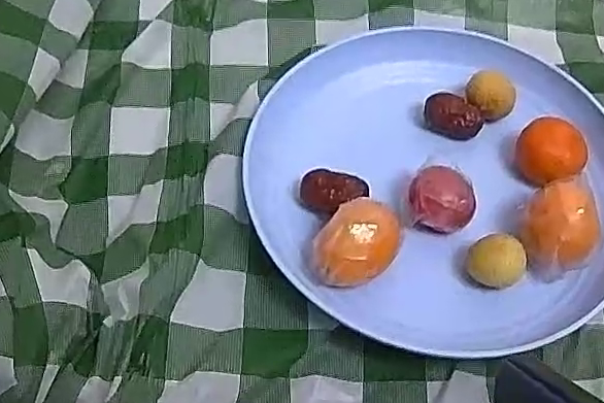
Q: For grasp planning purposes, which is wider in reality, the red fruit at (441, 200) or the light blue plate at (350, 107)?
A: light blue plate
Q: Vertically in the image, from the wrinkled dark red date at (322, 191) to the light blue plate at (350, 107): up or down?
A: up
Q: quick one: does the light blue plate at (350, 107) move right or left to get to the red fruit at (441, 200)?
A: right
